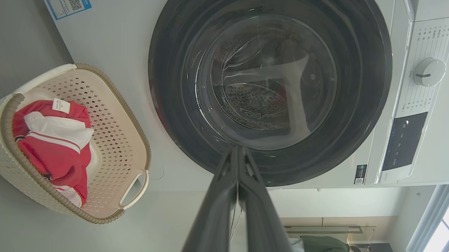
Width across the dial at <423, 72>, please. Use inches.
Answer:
roughly 1.8 inches
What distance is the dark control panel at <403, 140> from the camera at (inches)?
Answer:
roughly 15.5 inches
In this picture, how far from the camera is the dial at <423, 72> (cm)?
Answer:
roughly 32.0 centimetres
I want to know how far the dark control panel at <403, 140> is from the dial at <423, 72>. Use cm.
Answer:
roughly 14.6 centimetres
